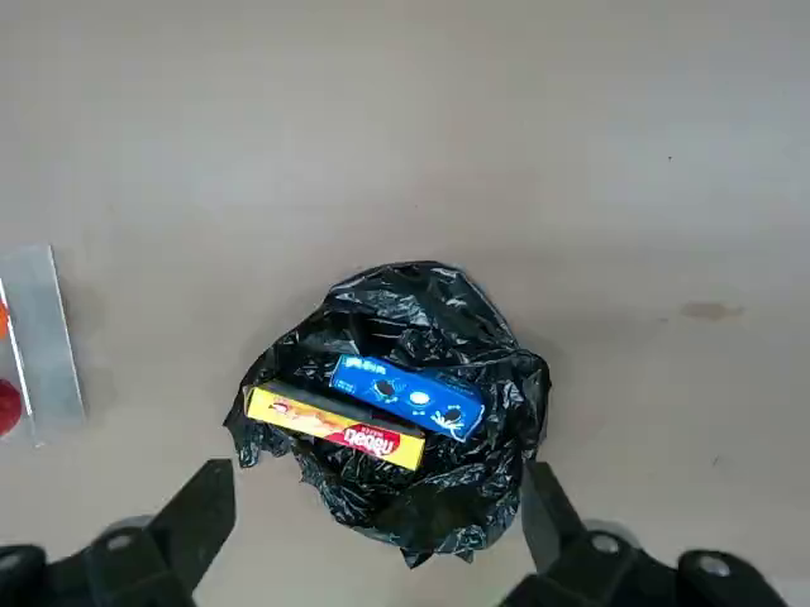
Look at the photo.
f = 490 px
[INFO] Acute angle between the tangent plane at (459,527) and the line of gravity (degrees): 46
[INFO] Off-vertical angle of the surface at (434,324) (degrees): 82
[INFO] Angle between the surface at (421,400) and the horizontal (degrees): 3
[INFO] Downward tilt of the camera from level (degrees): 79
